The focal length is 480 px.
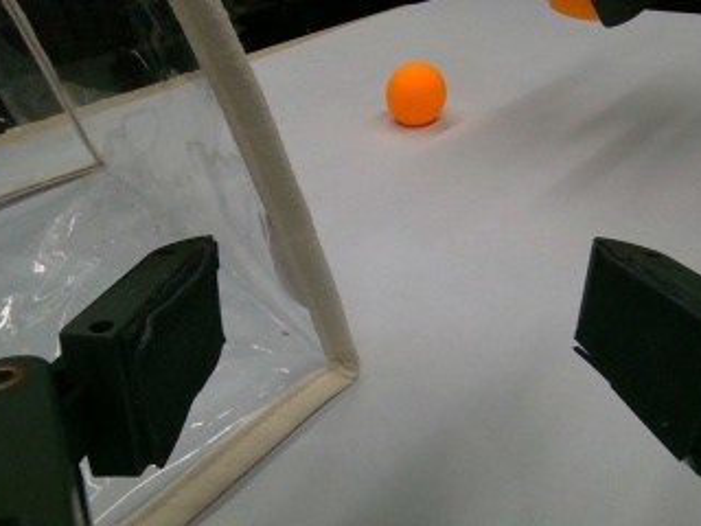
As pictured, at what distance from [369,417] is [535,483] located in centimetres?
5.3

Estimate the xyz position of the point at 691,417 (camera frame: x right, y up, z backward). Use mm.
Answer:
(52, -23, -70)

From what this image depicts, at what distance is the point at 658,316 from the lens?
7.5 cm

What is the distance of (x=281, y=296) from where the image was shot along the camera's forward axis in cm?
20.2

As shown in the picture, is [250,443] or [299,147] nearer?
[250,443]

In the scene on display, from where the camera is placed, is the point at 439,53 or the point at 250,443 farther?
the point at 439,53

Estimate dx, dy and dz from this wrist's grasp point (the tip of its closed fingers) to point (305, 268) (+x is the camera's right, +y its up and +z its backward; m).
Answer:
(-0.027, 0.000, -0.026)

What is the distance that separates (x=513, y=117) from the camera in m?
0.318

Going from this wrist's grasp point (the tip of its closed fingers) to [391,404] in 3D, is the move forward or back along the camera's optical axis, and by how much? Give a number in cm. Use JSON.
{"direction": "forward", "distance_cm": 4.6}

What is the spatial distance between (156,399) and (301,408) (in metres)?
0.086

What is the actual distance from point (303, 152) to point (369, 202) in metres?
0.076

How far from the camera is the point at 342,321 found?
0.504 ft

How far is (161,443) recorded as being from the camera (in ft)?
0.245

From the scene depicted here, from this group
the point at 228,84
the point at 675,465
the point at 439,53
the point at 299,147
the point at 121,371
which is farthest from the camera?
the point at 439,53

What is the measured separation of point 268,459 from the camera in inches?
5.77

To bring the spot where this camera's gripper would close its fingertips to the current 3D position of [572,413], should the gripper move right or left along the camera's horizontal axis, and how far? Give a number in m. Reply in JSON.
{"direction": "right", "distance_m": 0.056}

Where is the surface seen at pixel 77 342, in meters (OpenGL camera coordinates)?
(-0.039, -0.011, -0.068)

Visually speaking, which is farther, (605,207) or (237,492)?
(605,207)

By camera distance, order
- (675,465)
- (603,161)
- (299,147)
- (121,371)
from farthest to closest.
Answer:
(299,147) > (603,161) > (675,465) > (121,371)

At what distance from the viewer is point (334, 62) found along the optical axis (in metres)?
0.441

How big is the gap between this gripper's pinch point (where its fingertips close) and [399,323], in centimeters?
7.7

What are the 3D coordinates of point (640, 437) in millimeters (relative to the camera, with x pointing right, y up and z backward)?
(88, -53, -139)

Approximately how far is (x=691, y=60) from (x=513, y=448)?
0.399 m

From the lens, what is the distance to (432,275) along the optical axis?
205 millimetres

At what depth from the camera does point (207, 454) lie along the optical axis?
0.148m

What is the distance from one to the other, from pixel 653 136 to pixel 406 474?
26.2cm

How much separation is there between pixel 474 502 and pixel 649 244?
0.476ft
